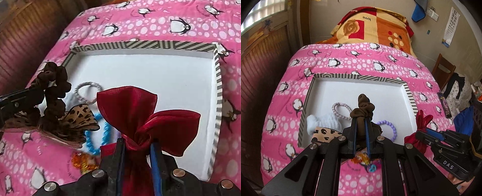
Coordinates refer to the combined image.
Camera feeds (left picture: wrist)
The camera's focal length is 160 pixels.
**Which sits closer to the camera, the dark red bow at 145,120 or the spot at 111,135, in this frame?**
The dark red bow at 145,120.

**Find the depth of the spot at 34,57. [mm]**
About 571 mm.

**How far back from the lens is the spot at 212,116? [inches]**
About 7.8 in.

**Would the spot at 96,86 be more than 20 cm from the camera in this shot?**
Yes.

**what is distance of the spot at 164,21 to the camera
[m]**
About 0.352 m.

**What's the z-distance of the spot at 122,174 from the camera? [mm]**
About 79 mm.

